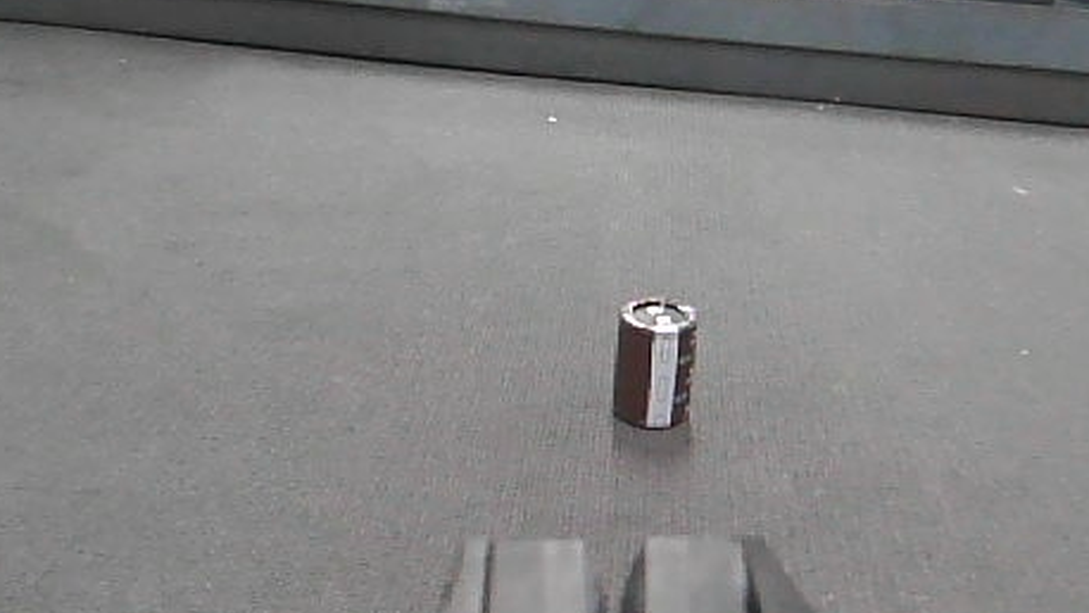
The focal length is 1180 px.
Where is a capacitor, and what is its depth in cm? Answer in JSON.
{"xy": [655, 367], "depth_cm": 43.6}
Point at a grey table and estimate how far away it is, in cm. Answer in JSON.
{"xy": [210, 367], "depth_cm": 46.9}
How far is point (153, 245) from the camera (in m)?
0.570
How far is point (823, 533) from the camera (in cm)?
39.1
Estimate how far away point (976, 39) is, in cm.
86.7
